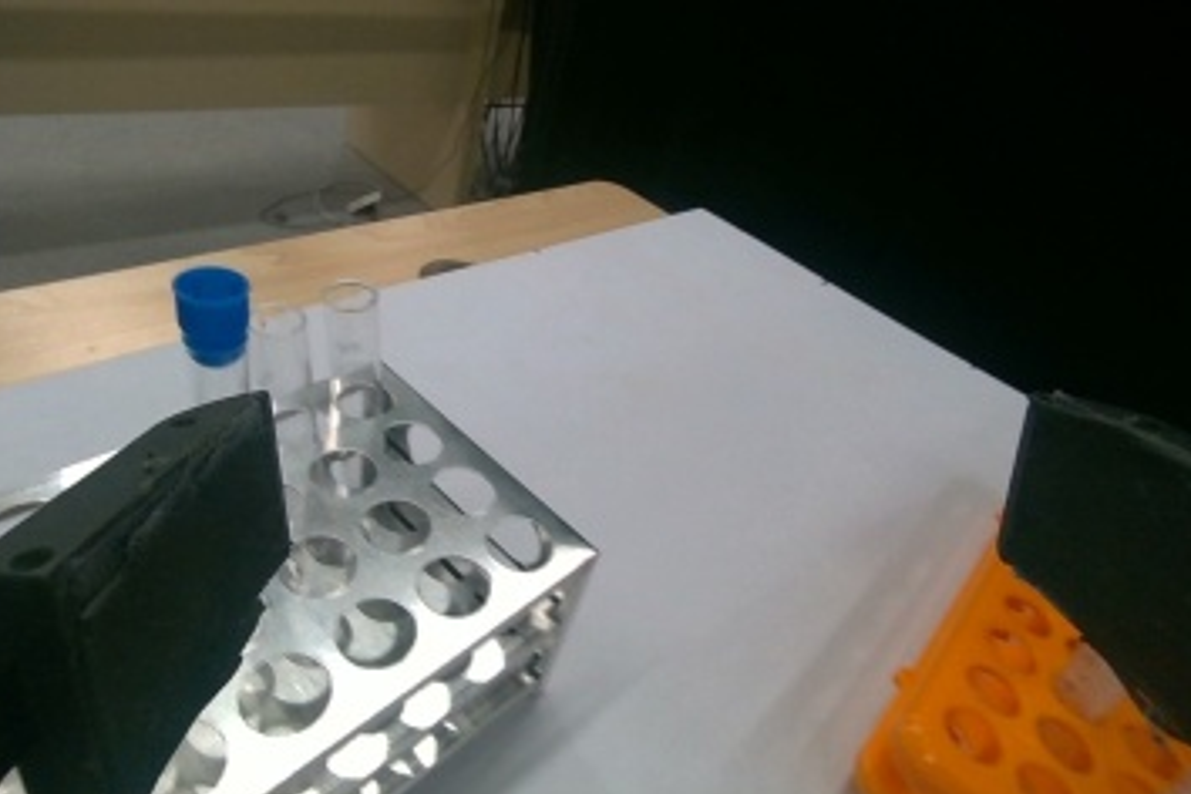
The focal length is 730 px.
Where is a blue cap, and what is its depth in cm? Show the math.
Location: (210, 287)
Opposite edges: (210, 267), (210, 365)
Apparent size = 365 - 267 = 98 px
Actual size ≈ 2.3 cm
Depth = focal length · actual size / apparent size = 730 · 2.3 / 98 = 17.1 cm
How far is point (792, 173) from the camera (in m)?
1.235
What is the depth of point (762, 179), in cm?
128.3
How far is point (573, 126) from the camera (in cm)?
145.9
